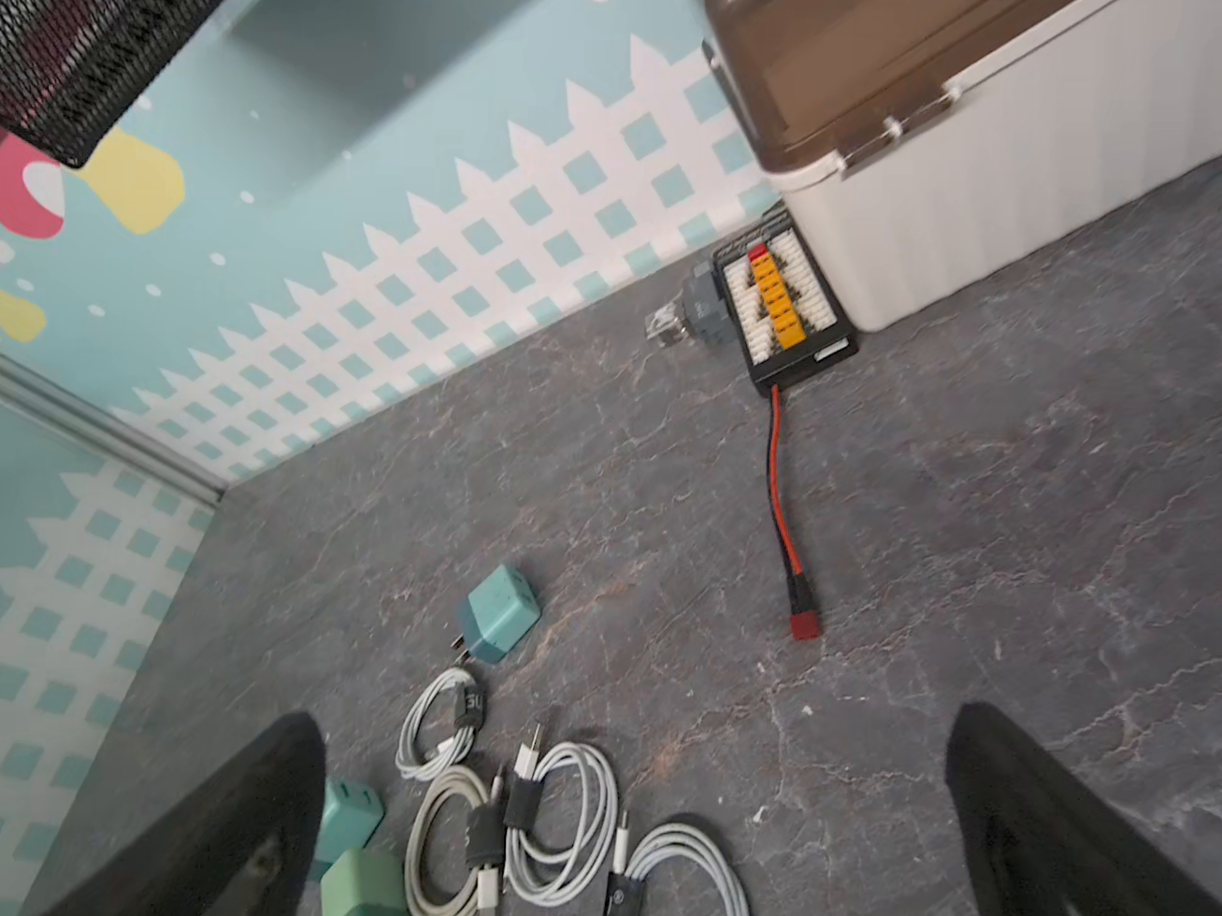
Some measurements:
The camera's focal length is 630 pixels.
1. Does the teal charger at 497,614 measure less than 4 centimetres from side to side? Answer yes or no.
No
2. What's the z-distance of the teal charger at 497,614 from the camera in cm?
I'd estimate 40.2 centimetres.
